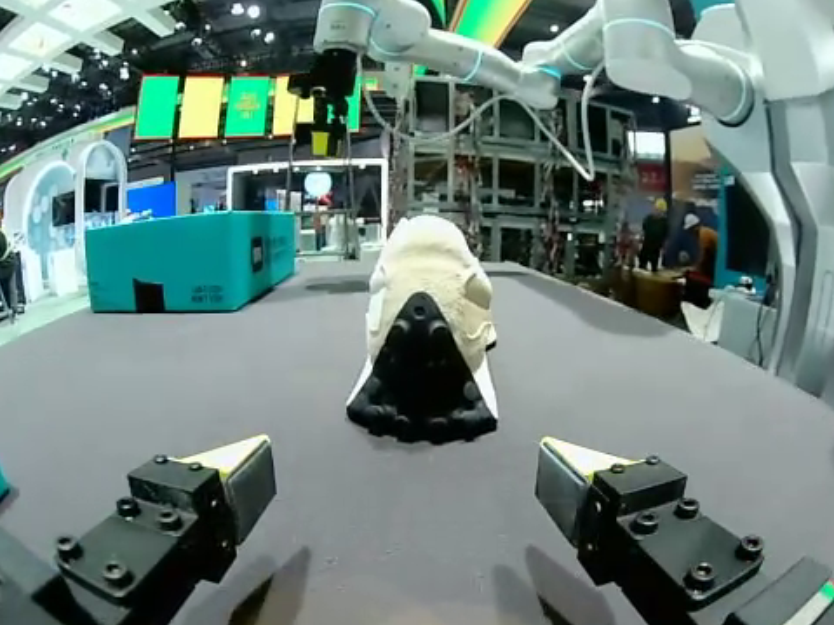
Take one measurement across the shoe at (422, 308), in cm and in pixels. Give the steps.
Actual span: about 12.6 cm
Endpoints: (422, 216), (422, 439)
Span in the image = 439 - 216 = 223 px
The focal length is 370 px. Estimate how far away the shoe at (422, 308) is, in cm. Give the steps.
Distance from the camera = focal length * actual span / span in the image = 370 * 12.6 / 223 = 20.9 cm
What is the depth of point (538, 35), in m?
4.35
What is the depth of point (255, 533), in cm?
12.2
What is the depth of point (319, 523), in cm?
13.4
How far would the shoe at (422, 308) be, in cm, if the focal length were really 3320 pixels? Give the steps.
Distance from the camera = focal length * actual span / span in the image = 3320 * 12.6 / 223 = 187.6 cm
